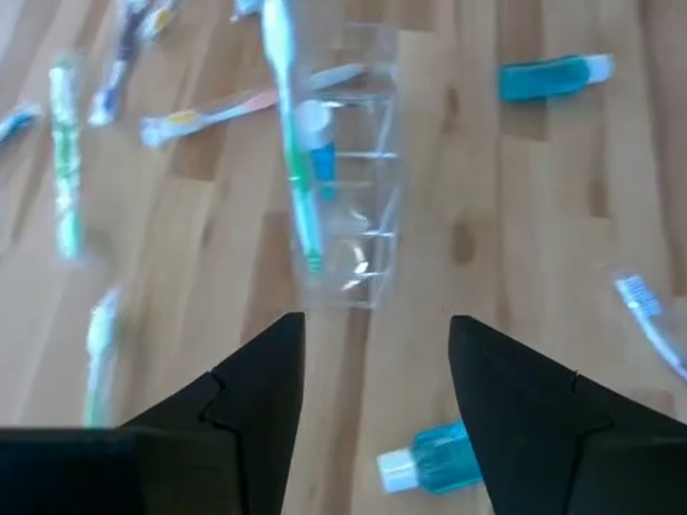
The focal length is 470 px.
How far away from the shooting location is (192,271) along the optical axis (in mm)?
338

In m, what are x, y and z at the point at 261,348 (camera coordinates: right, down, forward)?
(-0.015, 0.017, 0.084)

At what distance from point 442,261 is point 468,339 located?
26.3 cm

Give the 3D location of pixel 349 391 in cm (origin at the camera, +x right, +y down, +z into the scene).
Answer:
(0.4, 9.1, 31.5)

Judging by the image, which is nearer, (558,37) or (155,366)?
(155,366)

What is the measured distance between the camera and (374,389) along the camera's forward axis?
315mm

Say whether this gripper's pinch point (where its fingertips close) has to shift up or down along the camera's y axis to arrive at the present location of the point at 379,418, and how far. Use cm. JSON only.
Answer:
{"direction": "down", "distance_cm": 8.8}

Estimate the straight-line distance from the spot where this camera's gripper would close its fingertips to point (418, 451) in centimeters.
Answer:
20.9

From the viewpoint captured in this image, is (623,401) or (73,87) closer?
(623,401)

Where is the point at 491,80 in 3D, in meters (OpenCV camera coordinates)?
(0.129, -0.154, 0.407)

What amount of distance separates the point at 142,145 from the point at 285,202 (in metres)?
0.127

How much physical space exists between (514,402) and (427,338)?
25.9 centimetres

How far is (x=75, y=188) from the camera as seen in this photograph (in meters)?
0.350

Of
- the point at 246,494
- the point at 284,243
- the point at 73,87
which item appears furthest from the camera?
the point at 73,87

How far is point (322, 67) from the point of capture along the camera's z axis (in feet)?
1.322

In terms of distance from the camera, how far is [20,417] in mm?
299

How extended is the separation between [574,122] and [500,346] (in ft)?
1.235

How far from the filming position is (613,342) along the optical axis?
332 mm

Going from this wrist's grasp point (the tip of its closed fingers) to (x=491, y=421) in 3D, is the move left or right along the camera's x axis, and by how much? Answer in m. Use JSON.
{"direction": "right", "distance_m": 0.019}

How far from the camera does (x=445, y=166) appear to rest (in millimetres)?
377

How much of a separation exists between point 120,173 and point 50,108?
0.089m

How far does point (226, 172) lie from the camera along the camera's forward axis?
36.6cm

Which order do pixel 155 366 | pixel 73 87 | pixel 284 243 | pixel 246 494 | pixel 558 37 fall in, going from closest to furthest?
1. pixel 246 494
2. pixel 155 366
3. pixel 284 243
4. pixel 73 87
5. pixel 558 37

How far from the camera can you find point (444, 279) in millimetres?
344

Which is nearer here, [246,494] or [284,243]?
[246,494]

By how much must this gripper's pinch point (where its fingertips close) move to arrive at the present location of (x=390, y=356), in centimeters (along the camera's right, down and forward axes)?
(2.4, 4.9, 21.4)

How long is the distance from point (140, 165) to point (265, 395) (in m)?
0.344
